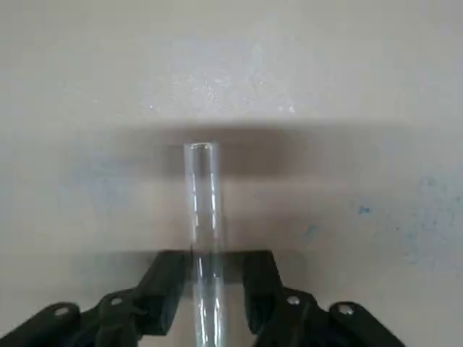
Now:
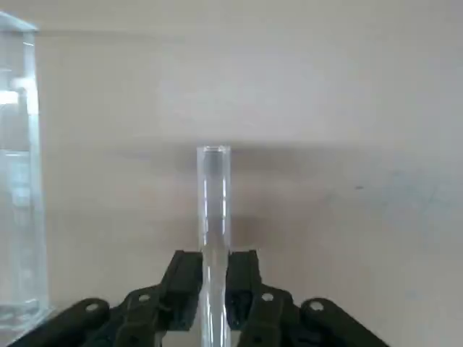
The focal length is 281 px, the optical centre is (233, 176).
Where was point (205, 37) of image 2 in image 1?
out of view
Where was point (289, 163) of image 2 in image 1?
[237, 173]
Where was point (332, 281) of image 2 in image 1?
out of view
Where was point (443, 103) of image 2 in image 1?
out of view
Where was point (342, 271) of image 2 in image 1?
out of view
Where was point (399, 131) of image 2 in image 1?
[435, 103]
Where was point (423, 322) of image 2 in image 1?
out of view
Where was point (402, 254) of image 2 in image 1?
[446, 320]
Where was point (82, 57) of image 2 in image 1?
out of view
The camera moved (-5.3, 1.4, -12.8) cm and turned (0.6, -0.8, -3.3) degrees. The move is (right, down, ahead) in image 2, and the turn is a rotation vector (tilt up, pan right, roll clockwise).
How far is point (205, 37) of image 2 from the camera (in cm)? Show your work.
Match in image 1: out of view, so can't triangulate
Depth ~ 26.6 cm
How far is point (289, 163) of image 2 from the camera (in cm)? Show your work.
Match in image 1: (237, 173)
Lens distortion: small
Corrected for the turn = (237, 173) rotated by (-0.6, 0.8, 3.3) degrees = (241, 176)
Parallax in x = 241 - 289 = -48 px
Pixels from centre = 241 - 233 = 8 px
Depth = (focal length * move right - pixels from centre * move ahead) / parallax = (281 * (-5.3) - 8 * (-12.8)) / (-48) = (-1489.3 - (-102.4)) / (-48) = -1386.9 / (-48) = 28.9 cm
